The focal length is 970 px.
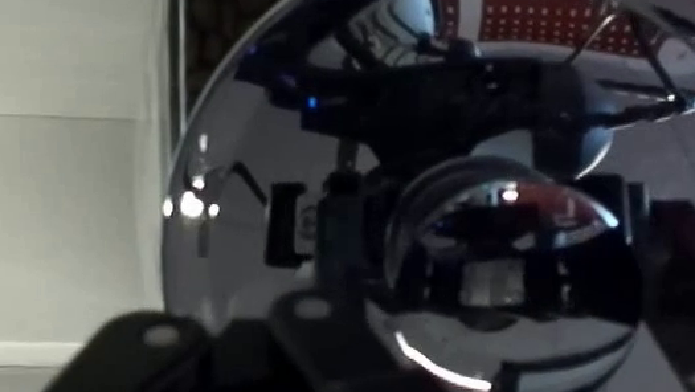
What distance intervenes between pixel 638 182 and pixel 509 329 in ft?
0.12

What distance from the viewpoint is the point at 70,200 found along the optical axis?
383mm

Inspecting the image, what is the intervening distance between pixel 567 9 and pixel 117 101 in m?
0.25

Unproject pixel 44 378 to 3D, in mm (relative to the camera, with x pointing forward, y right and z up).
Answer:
(362, -113, -68)

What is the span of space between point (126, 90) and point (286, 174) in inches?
8.96

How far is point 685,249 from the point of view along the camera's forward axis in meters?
0.15

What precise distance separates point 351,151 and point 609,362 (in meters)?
0.06

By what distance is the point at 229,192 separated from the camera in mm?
178

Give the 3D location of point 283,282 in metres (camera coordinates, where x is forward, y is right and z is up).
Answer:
(0.178, -0.012, -0.016)

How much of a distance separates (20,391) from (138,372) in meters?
0.27

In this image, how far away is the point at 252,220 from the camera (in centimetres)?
17.8

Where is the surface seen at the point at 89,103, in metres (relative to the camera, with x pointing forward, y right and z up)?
(0.393, -0.106, 0.038)

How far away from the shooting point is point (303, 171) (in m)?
0.18

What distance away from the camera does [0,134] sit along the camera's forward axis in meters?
0.39

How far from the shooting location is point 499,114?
17.6 cm

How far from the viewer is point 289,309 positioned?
0.13m

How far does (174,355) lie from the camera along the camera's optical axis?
114mm
